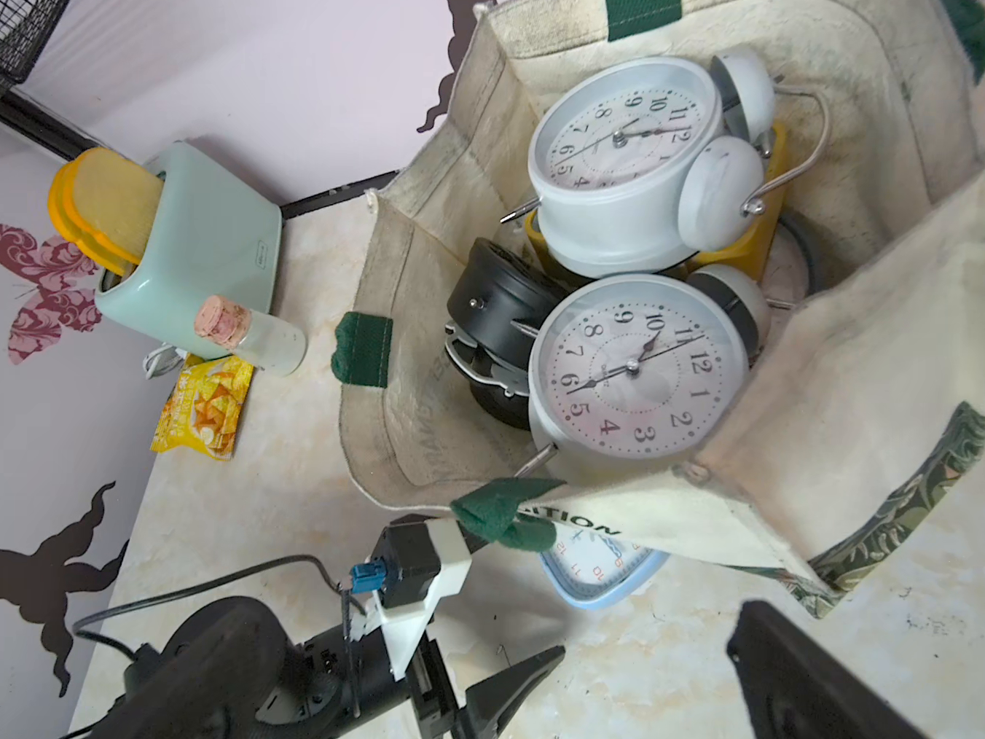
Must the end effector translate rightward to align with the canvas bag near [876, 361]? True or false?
true
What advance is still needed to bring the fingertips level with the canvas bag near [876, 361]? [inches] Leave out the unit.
3.5
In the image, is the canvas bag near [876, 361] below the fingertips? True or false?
false
